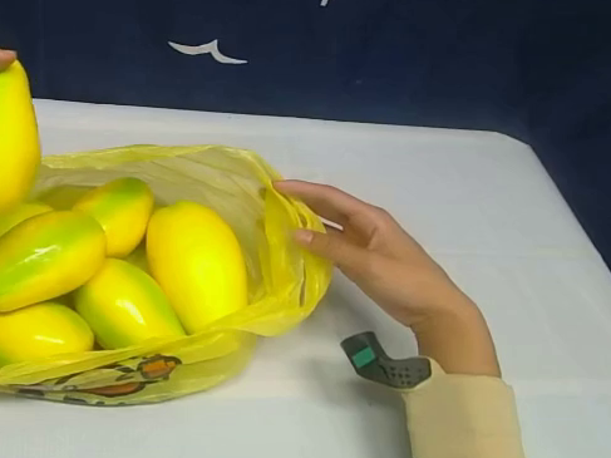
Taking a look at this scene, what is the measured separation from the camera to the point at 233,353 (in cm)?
47.8

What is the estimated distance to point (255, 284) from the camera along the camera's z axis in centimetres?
53.6

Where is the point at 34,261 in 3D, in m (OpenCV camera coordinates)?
(-0.187, 0.030, 0.400)

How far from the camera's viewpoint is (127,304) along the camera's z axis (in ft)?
1.500

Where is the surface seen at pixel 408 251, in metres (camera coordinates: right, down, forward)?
(0.073, 0.016, 0.496)

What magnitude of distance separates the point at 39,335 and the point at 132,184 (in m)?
0.181

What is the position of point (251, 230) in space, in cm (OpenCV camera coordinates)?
(-4.7, 0.2, 56.0)

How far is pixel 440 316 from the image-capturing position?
0.488m

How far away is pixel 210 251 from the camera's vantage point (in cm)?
49.9

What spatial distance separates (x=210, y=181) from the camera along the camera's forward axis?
0.534 metres

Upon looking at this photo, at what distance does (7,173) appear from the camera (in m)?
0.285

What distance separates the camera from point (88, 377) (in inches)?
16.57

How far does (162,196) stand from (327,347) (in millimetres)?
208

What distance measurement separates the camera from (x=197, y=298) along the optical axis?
48.6 centimetres

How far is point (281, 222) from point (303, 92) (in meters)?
0.263
